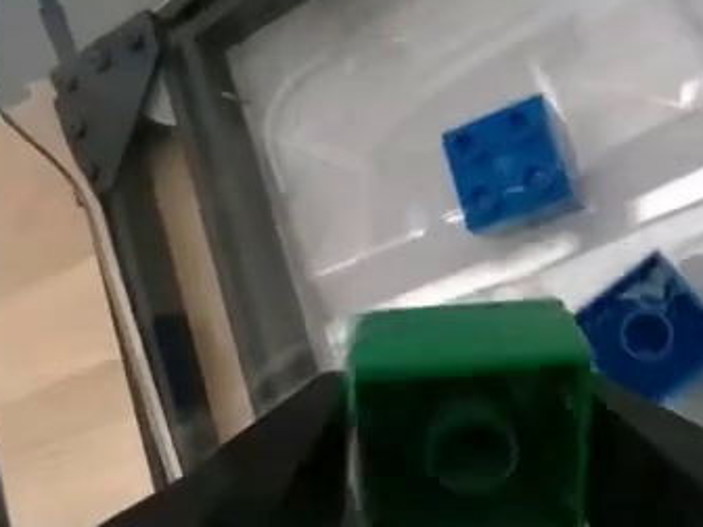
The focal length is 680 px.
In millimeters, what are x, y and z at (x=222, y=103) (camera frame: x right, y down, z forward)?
(-49, -61, 263)

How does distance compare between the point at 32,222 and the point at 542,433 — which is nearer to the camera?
the point at 542,433

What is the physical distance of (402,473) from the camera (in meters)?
0.090

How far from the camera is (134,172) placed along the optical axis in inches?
11.15

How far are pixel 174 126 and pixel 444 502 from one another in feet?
0.690

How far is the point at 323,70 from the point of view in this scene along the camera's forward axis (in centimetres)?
25.6

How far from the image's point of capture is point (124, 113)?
274 millimetres

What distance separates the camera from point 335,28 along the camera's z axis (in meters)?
0.253

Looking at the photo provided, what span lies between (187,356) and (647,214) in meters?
0.180

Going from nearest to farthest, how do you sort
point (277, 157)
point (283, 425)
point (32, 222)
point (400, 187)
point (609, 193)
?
point (283, 425)
point (609, 193)
point (400, 187)
point (277, 157)
point (32, 222)

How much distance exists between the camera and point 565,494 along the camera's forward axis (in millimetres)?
88

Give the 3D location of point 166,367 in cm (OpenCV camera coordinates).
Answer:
(-7.4, 4.2, 27.2)

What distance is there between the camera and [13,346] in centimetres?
33.9

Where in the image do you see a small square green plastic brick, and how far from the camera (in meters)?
(467,433), 0.087 meters

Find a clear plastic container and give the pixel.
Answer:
[333, 159]

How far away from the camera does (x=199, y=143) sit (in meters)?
0.259

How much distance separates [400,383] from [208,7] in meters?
0.214

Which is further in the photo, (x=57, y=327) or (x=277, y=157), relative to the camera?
(x=57, y=327)
